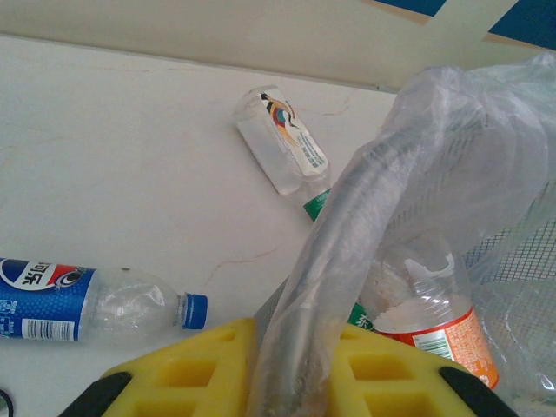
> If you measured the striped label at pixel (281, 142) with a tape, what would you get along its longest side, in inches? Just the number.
4.6
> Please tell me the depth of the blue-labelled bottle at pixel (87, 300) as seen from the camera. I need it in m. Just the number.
0.256
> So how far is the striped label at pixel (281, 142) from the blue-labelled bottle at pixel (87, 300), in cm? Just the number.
24.8
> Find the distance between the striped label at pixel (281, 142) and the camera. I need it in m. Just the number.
0.392
